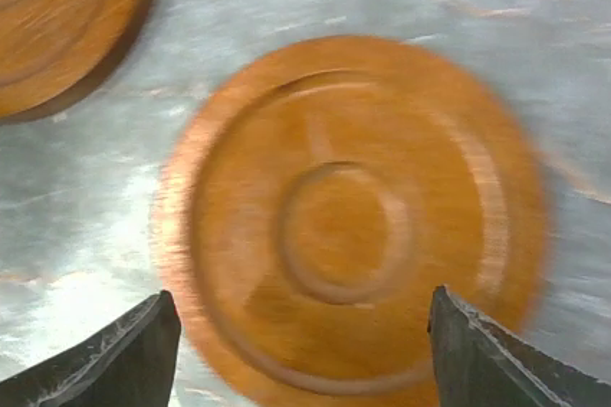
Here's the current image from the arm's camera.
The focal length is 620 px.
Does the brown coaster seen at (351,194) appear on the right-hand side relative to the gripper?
yep
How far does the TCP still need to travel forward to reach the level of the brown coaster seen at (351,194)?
Roughly 38mm ahead of the tips.
